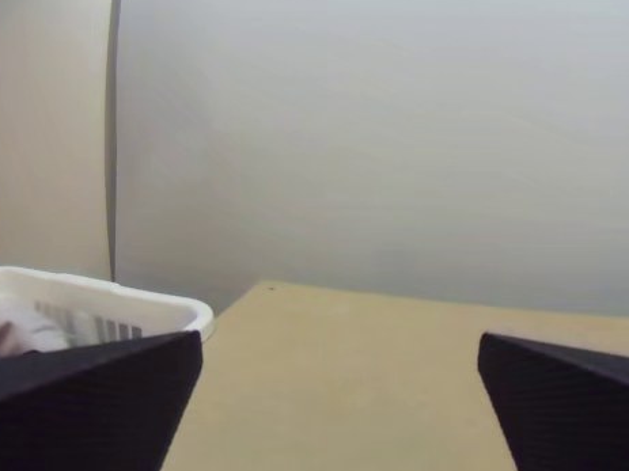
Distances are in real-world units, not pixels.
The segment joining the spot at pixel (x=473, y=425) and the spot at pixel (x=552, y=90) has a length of 48 centimeters.
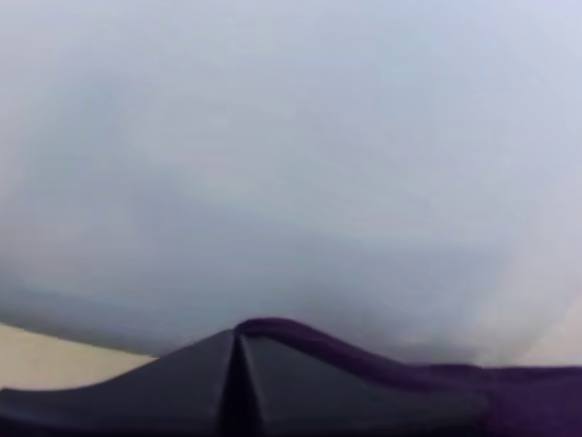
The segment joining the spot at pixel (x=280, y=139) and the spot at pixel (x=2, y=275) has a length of 46 centimeters.
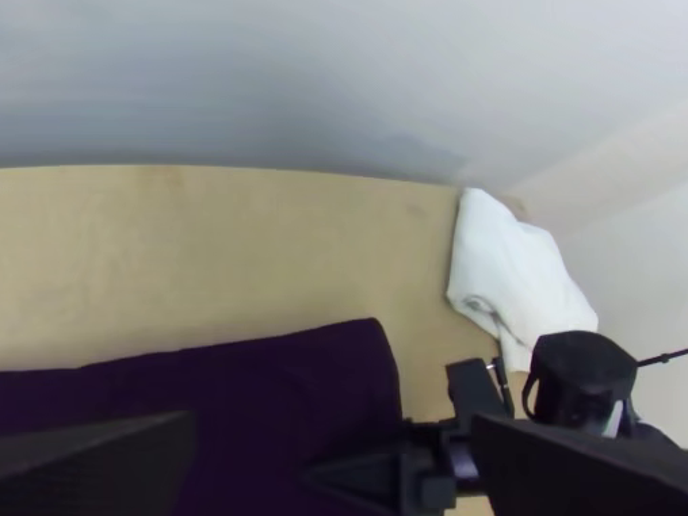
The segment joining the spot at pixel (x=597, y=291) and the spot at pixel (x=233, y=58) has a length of 184 centimeters.
